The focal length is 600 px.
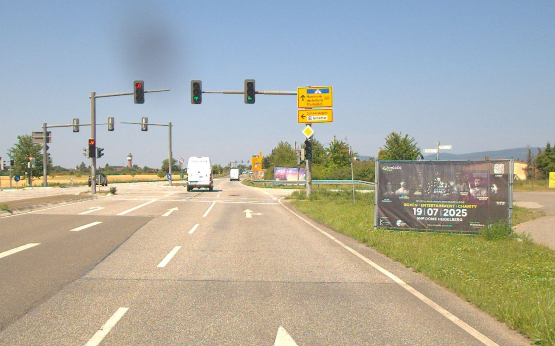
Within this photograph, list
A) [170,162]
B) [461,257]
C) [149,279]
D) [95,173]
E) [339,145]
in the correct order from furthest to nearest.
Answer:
[339,145] > [170,162] > [95,173] > [461,257] > [149,279]

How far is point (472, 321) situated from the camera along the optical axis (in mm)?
6711

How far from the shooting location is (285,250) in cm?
1251

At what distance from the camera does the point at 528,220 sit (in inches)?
927

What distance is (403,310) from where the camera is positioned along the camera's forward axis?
700cm

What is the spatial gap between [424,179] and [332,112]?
65.7 ft

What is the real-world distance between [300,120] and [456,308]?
29.2 metres

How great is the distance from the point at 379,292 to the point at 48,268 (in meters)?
5.34

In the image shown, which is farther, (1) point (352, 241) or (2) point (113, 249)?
(1) point (352, 241)

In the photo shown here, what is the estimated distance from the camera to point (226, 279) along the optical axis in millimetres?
8889

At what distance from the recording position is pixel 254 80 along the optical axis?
119ft

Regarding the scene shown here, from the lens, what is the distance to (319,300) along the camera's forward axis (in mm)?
7563

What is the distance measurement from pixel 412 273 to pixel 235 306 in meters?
3.70

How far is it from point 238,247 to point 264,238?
6.40 ft

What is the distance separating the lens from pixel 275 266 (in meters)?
10.3

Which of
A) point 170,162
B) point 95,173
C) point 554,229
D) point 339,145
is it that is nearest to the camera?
point 554,229

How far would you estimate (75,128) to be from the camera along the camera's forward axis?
207 feet

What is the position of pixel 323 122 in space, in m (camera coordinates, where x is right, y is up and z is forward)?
(2.73, 2.87, 35.82)

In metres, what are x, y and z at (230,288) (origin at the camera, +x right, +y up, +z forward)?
(-0.65, -1.50, 8.15)

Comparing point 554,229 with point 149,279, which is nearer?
point 149,279

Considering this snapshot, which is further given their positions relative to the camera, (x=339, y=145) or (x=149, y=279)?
(x=339, y=145)

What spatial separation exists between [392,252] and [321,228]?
6062mm

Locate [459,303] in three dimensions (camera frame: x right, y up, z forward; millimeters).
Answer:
(2251, -1534, 7469)
